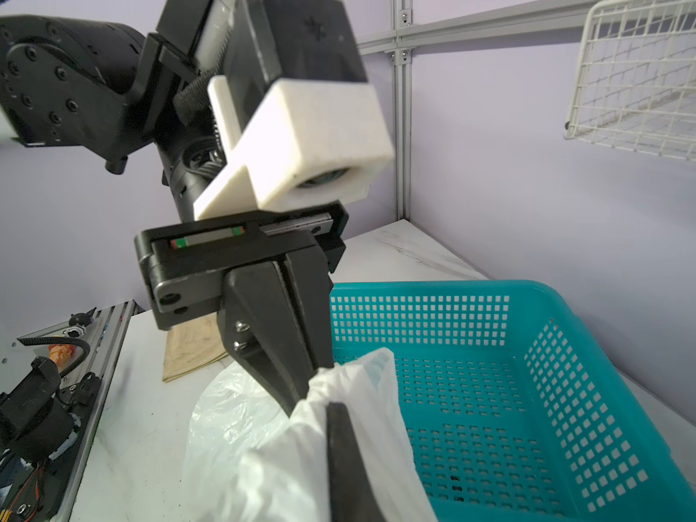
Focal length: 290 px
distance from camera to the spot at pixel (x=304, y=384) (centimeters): 11.8
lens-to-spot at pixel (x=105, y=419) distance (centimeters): 43.1
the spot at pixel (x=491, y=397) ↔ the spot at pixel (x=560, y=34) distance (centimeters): 43.6
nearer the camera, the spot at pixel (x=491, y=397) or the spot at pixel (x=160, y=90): spot at pixel (x=160, y=90)
